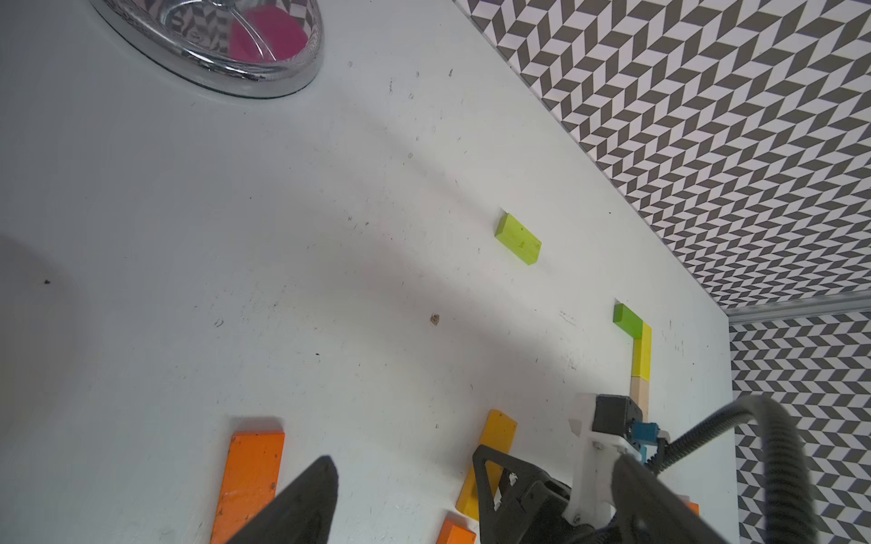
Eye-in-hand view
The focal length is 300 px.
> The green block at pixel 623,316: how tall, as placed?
15 mm.
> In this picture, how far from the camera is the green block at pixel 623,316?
480 mm.
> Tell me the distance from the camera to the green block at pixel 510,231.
367 mm.
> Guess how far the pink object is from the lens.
250 mm.
